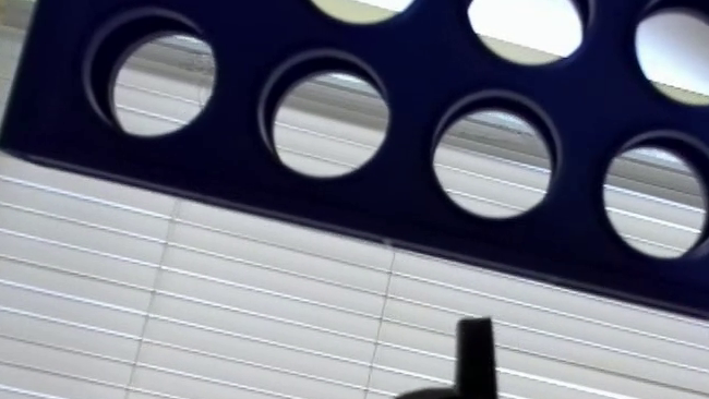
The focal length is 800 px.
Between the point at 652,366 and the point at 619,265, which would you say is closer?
the point at 619,265

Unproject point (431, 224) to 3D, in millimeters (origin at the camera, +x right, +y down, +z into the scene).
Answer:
(15, 5, 157)

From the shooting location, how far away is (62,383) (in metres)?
0.697

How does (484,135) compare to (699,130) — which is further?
(484,135)

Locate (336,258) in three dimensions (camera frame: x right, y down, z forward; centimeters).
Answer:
(-1.5, 5.3, 71.0)

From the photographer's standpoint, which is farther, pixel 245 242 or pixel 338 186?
pixel 245 242

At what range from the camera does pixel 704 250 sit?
0.153 meters

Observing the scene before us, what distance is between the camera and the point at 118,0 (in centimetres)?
17.1

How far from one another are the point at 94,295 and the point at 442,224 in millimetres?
603

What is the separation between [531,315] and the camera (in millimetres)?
701

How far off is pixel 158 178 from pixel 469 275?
56.7 cm

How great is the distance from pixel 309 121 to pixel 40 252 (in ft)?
0.816

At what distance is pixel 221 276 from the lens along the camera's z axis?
70.9 cm

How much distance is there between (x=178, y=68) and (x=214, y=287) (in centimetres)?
19.3

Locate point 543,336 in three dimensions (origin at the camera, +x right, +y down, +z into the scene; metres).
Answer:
(0.170, 0.123, 0.698)

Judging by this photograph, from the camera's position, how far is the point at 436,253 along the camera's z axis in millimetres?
157

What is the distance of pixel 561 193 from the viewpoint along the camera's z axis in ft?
0.516

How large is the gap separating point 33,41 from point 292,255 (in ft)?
1.795

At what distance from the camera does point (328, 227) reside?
160 millimetres

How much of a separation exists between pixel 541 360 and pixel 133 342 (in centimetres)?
35.2

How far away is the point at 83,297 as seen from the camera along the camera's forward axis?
707 mm
